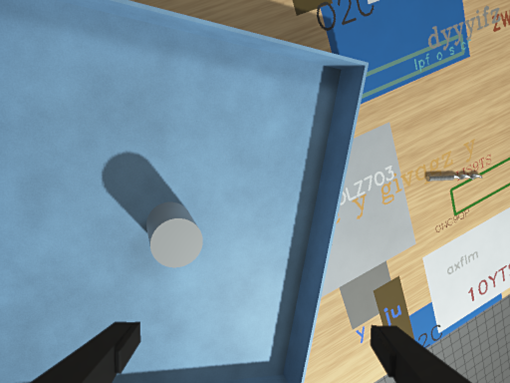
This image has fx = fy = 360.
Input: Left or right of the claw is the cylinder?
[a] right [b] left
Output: b
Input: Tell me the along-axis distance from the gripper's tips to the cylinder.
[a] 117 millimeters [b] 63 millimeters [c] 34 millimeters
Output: a
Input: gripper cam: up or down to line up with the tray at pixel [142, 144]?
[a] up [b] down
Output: a
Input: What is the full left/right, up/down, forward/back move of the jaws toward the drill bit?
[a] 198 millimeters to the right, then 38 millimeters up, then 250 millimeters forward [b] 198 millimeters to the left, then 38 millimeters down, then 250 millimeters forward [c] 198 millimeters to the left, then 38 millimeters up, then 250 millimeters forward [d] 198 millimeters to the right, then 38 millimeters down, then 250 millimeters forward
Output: a
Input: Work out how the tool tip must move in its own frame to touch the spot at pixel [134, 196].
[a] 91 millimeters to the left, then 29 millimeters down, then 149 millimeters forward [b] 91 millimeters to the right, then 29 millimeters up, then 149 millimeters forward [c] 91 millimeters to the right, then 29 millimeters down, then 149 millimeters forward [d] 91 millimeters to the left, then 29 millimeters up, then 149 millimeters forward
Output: d
